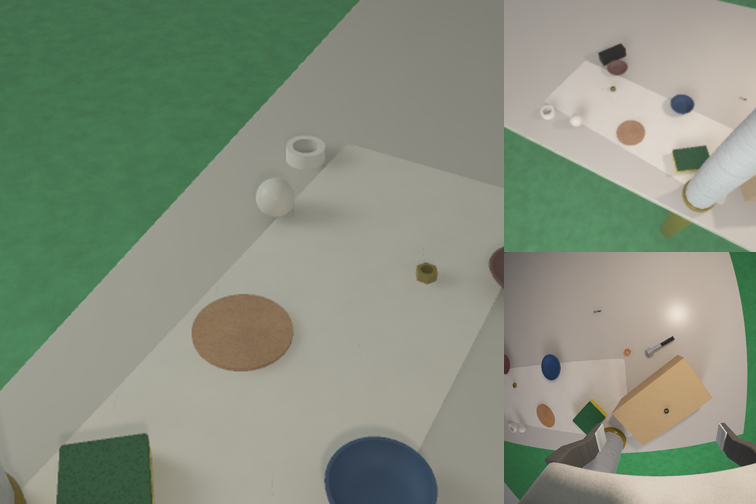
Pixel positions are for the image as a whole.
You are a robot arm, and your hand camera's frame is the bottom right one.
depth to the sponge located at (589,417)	17.2 in
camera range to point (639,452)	54.5 in
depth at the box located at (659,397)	12.1 in
